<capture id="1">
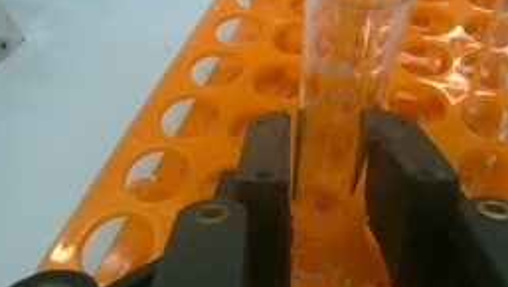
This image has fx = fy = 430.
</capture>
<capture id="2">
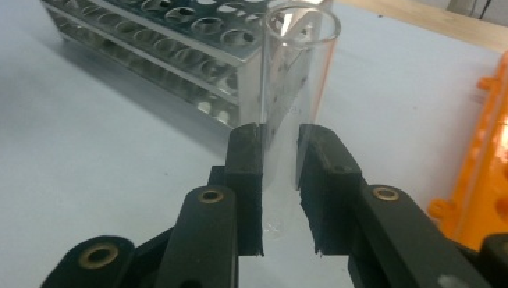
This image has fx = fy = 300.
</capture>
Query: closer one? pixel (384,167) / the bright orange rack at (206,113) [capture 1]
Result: pixel (384,167)
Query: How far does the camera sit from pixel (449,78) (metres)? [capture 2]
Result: 0.263
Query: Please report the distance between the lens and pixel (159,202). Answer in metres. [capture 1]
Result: 0.116
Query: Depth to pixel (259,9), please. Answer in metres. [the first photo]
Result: 0.170
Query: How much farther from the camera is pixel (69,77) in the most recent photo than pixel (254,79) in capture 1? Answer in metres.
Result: 0.132
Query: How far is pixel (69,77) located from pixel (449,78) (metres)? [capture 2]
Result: 0.338
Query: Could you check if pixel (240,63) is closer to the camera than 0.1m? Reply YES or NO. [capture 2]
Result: NO
